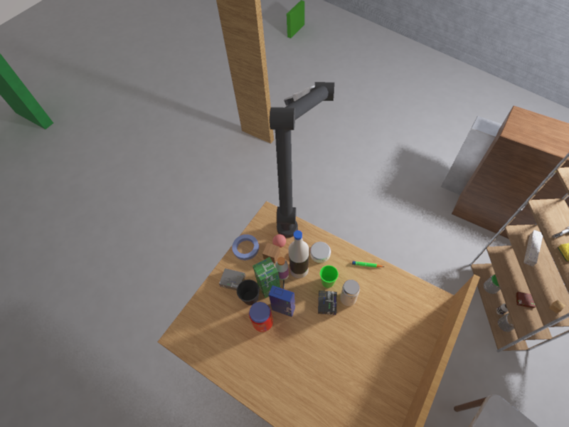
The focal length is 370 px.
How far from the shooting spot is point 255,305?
4.387ft

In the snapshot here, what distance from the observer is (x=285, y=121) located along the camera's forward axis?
117.1 cm

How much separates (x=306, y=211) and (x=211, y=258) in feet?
2.402

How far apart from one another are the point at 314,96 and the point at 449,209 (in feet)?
5.521

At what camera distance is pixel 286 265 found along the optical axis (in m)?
1.444

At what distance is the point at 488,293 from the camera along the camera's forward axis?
89.06 inches

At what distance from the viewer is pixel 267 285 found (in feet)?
4.549

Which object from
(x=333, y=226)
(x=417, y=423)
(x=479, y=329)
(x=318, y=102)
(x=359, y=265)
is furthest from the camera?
(x=333, y=226)

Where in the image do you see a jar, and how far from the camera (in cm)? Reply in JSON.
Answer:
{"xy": [261, 317], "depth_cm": 131.4}

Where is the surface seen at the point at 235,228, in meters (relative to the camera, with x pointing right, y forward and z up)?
(-0.341, 2.607, -0.102)

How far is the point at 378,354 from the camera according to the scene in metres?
1.350

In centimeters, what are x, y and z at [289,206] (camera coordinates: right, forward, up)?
(1.8, 147.4, 2.7)

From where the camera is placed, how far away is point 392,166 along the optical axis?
2.833 metres

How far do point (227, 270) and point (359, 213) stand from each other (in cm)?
135.8

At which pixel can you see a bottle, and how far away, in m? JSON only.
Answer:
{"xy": [299, 256], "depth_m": 1.357}

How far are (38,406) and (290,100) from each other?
83.55 inches

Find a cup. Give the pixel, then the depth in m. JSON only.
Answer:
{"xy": [248, 292], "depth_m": 1.494}

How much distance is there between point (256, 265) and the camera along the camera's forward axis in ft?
4.444

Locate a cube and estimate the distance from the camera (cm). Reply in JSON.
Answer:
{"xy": [271, 252], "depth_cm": 152.9}

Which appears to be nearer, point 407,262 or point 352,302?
point 352,302

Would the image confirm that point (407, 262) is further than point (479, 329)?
Yes
